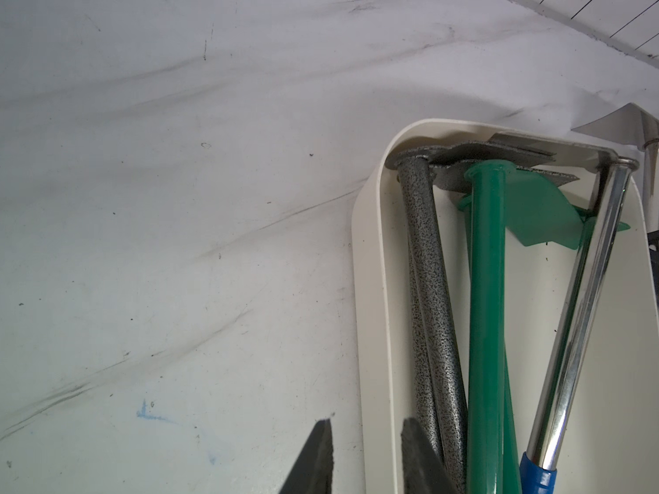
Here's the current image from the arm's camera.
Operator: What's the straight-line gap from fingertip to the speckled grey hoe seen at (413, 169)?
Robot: 16.3 centimetres
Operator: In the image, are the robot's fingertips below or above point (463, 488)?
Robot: above
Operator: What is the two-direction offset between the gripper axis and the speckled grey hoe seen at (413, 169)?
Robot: right 4.1 centimetres, then up 5.0 centimetres
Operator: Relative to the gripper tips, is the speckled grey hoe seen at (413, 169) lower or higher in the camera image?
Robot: higher
